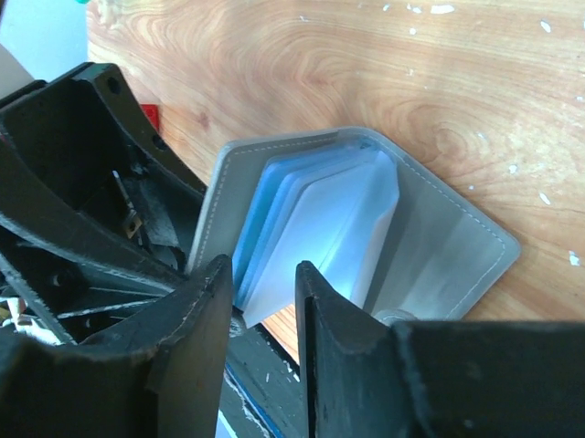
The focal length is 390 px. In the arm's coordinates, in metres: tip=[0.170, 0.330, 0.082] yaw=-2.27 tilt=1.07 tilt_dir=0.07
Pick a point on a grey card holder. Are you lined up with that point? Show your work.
Grey card holder: pixel (448, 255)
Where the gripper would land if lowered vertically: (355, 242)
Gap right in the picture ≈ 0.037 m
Gap up in the picture ≈ 0.000 m
Picture right, in the arm's axes = (cos(yaw), sin(yaw)) = (cos(-2.27), sin(-2.27)) = (-0.644, -0.765)
Picture up, in the arm's axes = (-sin(yaw), cos(yaw)) = (0.765, -0.644)
Move = gap right × picture right + gap up × picture up = 0.037 × (-0.644, -0.765) + 0.000 × (0.765, -0.644) = (-0.024, -0.028) m
New position = tip + move = (0.170, 0.330) + (-0.024, -0.028) = (0.146, 0.302) m
Length of the move = √((-0.024)² + (-0.028)²) = 0.037 m
Lined up (within 0.02 m)? 0.037 ≥ 0.02, so no
